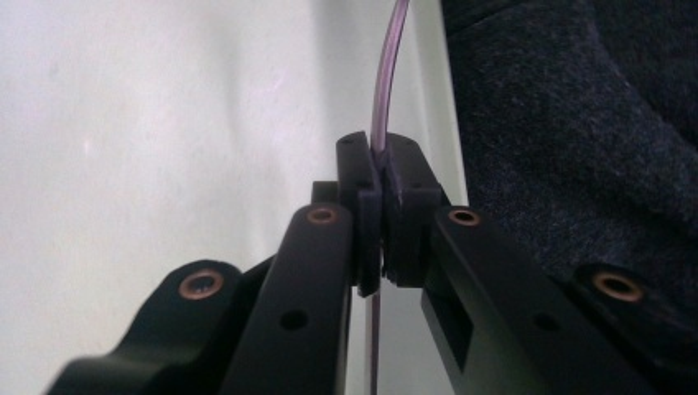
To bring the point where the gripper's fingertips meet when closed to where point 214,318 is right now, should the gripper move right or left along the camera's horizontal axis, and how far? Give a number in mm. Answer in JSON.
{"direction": "left", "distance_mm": 26}

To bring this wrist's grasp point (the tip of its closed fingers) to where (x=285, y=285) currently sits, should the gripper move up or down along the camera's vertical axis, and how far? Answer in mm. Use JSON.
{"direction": "down", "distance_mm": 19}

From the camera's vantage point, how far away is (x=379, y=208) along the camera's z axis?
8.7cm

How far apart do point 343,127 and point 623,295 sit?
12.7cm

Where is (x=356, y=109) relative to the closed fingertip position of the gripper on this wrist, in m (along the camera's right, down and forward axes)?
(-0.001, -0.037, 0.062)

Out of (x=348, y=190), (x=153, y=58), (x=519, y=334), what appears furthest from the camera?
(x=153, y=58)

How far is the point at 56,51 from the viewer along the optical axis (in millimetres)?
156

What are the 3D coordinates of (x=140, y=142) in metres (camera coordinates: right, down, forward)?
(-0.090, -0.024, 0.154)

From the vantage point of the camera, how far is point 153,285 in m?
0.145

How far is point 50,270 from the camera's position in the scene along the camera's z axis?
0.140 m

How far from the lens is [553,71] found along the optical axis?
15.7cm

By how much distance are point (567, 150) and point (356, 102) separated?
98mm

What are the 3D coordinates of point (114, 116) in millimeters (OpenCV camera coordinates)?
(-102, -36, 154)

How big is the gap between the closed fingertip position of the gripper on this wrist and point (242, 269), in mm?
73

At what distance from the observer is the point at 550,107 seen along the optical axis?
15.8 centimetres

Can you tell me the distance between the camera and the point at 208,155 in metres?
0.157

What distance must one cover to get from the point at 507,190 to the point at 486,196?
1.1 centimetres

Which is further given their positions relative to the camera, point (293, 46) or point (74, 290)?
point (293, 46)

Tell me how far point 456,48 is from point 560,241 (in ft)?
0.356

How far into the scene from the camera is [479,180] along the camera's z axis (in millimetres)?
178

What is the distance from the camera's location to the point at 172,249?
5.81 inches

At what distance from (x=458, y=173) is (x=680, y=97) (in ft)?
0.378

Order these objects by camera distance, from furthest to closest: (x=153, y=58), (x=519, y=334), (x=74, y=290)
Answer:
(x=153, y=58) > (x=74, y=290) > (x=519, y=334)

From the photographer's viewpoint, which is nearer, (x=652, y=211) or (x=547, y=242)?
(x=652, y=211)

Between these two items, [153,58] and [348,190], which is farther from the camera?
[153,58]

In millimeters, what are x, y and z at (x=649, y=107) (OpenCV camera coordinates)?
(129, -39, 152)
